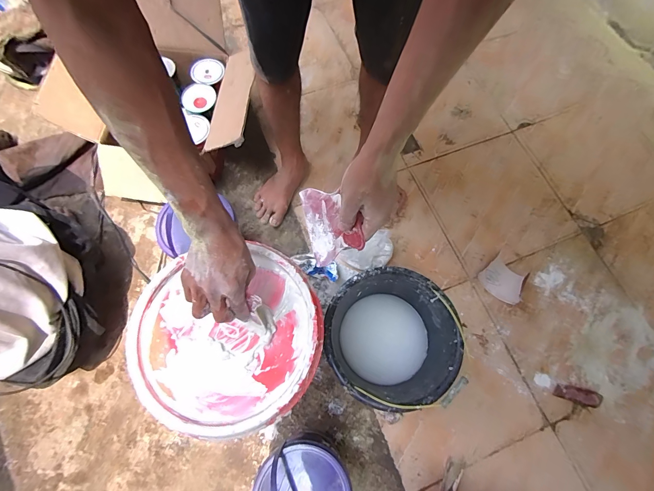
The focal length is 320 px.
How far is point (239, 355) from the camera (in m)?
0.506
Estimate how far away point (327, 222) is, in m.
0.488
